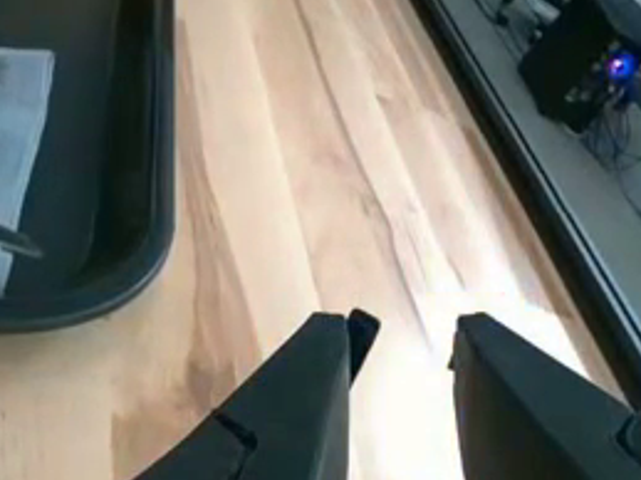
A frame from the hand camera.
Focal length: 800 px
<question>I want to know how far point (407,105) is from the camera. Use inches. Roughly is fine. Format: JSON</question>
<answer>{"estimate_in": 20}</answer>
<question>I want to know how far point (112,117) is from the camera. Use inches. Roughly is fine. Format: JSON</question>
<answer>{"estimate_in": 13}</answer>
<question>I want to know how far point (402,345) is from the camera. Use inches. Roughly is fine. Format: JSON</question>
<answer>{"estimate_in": 13}</answer>
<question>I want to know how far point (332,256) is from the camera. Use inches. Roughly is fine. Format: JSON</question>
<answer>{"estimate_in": 13}</answer>
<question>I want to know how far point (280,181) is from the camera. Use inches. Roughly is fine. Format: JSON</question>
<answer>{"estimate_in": 14}</answer>
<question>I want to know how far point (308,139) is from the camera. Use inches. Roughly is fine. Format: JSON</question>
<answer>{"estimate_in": 16}</answer>
